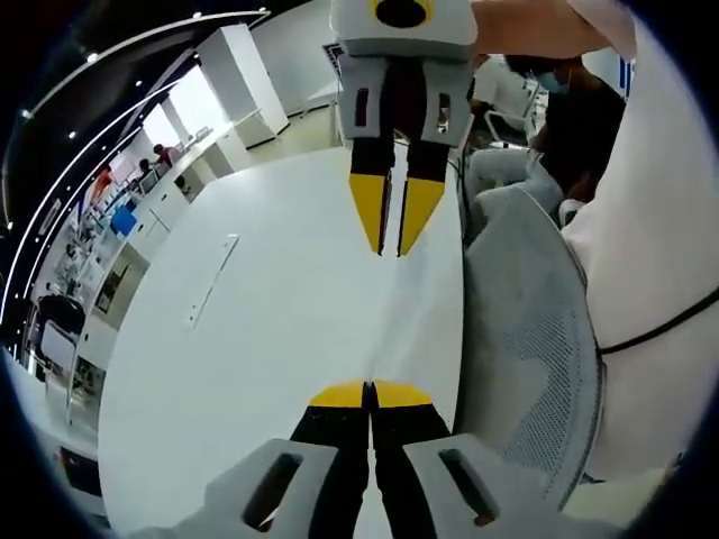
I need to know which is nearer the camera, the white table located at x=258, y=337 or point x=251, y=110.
The white table located at x=258, y=337.

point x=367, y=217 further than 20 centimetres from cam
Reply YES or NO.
NO.

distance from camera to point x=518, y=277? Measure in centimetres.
26.7 centimetres.

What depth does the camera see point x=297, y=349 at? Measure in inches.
14.5 inches.

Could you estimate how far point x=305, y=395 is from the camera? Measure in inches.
12.5 inches.

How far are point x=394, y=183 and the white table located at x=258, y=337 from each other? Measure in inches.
18.3 inches.

